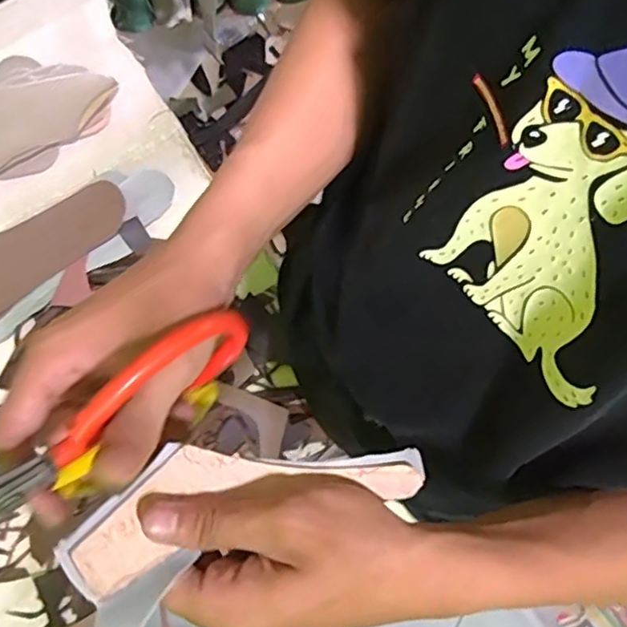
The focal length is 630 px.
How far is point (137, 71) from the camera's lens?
73.5 cm

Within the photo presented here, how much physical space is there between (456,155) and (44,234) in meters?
0.529

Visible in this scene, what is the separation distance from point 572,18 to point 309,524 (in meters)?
0.206

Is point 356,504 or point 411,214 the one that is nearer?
point 356,504

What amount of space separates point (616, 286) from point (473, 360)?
102mm

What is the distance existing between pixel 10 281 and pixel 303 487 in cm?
50.4

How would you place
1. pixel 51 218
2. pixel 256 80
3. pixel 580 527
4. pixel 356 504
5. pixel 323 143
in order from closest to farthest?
pixel 356 504 → pixel 580 527 → pixel 323 143 → pixel 51 218 → pixel 256 80

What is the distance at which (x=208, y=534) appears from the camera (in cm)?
26.4

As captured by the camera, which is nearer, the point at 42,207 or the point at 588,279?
the point at 588,279

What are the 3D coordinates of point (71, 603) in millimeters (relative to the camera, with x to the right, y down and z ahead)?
(-229, 275, 594)

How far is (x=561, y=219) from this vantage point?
252 millimetres

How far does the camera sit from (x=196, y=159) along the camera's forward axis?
28.14 inches

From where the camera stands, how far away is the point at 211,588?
10.16 inches

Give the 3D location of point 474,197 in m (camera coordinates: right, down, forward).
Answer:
(0.068, -0.049, 0.269)

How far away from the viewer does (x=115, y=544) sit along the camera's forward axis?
0.265 metres

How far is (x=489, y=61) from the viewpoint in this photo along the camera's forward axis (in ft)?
0.797

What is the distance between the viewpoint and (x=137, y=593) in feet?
0.852

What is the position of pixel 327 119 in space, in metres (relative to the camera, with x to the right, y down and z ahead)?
(0.008, -0.109, 0.359)

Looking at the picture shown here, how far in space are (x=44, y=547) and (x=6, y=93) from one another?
0.487 metres

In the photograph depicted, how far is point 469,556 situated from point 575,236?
0.141 m

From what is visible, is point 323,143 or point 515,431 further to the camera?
point 323,143

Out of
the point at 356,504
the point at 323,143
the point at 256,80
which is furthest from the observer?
the point at 256,80

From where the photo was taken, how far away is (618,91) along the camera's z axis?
8.08 inches
